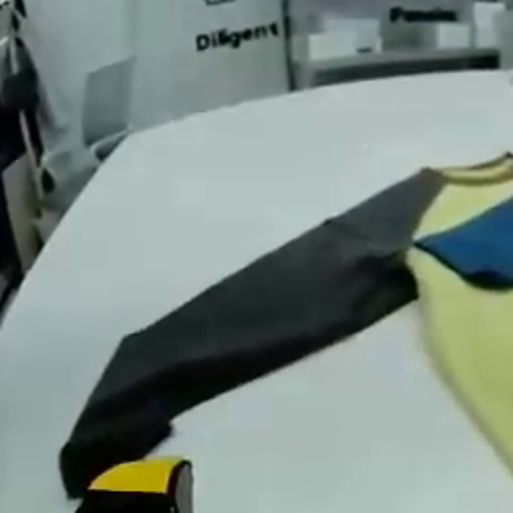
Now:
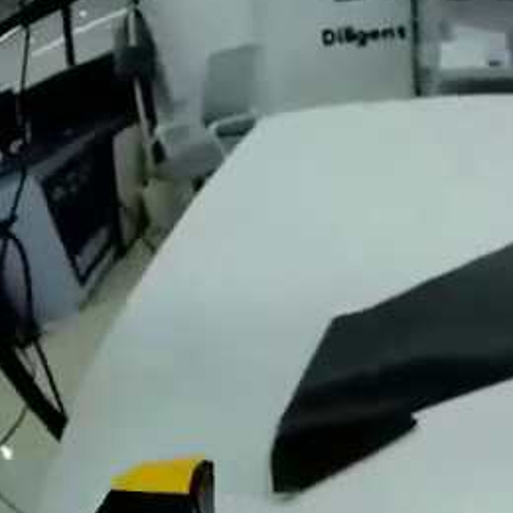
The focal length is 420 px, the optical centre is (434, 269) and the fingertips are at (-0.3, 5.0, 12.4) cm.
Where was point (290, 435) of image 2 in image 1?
[75, 450]
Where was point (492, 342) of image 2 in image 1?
[253, 339]
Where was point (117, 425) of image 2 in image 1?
out of view
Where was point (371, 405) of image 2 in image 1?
[140, 415]
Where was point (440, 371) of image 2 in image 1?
[200, 375]
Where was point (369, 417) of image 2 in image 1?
[136, 427]
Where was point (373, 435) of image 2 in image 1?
[138, 444]
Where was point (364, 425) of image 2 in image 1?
[130, 435]
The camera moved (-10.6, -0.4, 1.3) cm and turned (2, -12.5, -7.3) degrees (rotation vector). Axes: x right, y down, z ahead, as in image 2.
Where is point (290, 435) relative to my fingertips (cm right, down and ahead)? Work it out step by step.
In image 1: (75, 450)
Lens distortion: too large to triangulate
Estimated depth ≈ 18.8 cm
Right of the camera ≈ -7.2 cm
Down from the camera ≈ 8.2 cm
From the fingertips = (right, down, depth) − fingertips = (-7.2, 8.2, 18.8) − (-0.3, 5.0, 12.4) = (-6.9, 3.2, 6.4) cm
If I closed now, would that point be between the fingertips? no
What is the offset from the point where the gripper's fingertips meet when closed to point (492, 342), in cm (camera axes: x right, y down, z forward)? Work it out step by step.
In image 1: (253, 339)
Lens distortion: too large to triangulate
Estimated depth ≈ 26.3 cm
Right of the camera = (x − centre x) × depth ÷ focal length = (492 − 434) × 26.3 ÷ 420 = 3.6 cm
Down from the camera = (y − centre y) × depth ÷ focal length = (342 − 269) × 26.3 ÷ 420 = 4.6 cm
From the fingertips = (right, down, depth) − fingertips = (3.6, 4.6, 26.3) − (-0.3, 5.0, 12.4) = (3.9, -0.4, 13.9) cm
If I closed now, would that point be between the fingertips? no
